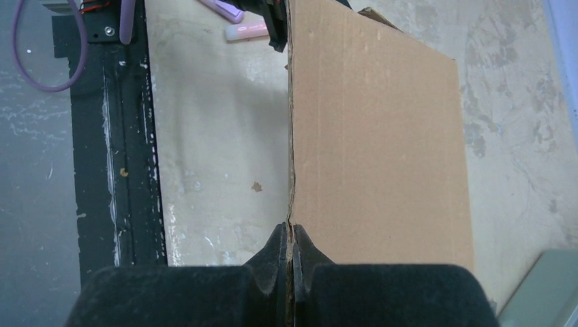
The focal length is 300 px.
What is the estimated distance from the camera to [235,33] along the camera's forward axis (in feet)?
1.527

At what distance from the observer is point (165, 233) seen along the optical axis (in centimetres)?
42.8

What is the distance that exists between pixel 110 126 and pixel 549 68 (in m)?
0.749

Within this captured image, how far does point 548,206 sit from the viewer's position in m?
0.498

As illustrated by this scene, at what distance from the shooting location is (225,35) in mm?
472

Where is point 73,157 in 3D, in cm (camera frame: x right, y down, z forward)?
(-31.5, -1.4, 41.8)

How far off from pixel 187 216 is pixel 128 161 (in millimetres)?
117

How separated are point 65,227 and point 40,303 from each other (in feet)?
0.337

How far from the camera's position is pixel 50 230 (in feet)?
1.331

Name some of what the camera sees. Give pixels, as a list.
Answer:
- lid (382,136)

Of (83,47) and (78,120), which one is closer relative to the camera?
(83,47)

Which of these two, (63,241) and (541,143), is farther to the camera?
(541,143)

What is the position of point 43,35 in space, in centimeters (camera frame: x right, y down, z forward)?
(-37.3, -19.6, 43.4)

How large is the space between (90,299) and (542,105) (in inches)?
26.91

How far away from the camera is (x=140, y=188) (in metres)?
0.428

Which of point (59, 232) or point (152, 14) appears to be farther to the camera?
point (152, 14)

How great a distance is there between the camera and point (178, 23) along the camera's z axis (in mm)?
466

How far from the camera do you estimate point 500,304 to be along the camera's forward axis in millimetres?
469
